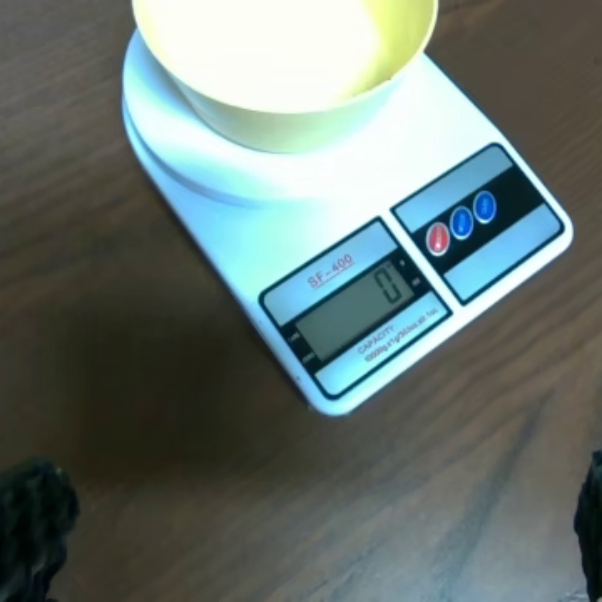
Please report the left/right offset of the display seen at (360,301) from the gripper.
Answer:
Right by 0.5 in
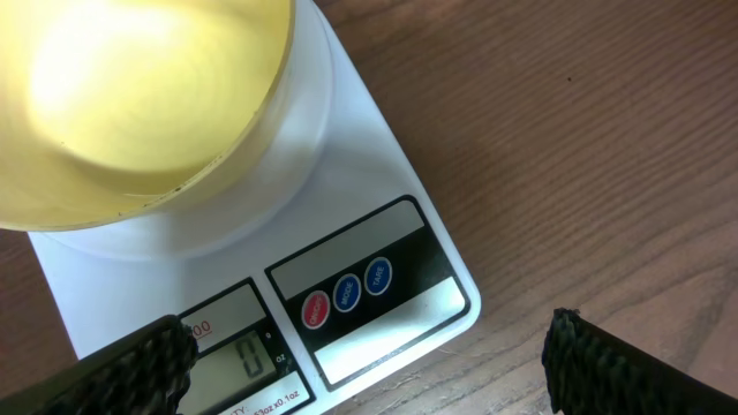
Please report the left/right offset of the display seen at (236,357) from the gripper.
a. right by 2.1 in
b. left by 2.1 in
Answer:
b
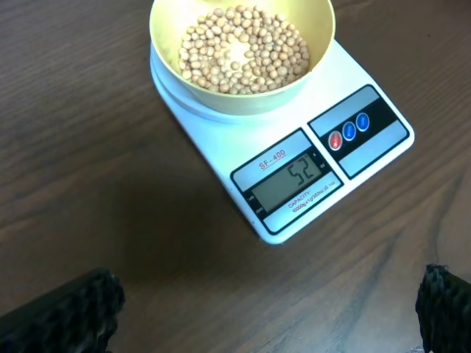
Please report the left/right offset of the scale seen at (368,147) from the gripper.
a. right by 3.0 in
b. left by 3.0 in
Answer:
a
